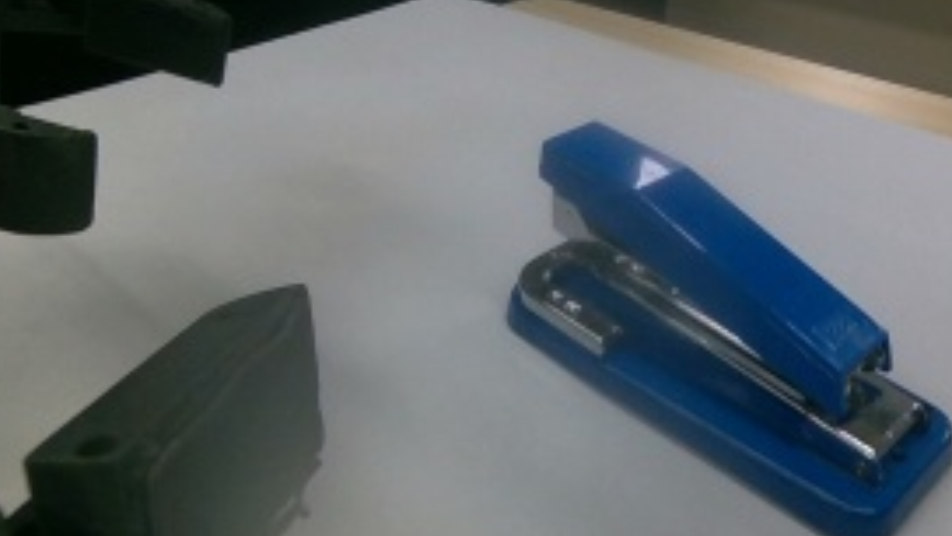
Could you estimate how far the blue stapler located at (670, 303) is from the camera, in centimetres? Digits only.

21.5

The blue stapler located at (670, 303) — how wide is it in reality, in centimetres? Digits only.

5.8

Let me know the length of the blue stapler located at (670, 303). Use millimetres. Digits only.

128

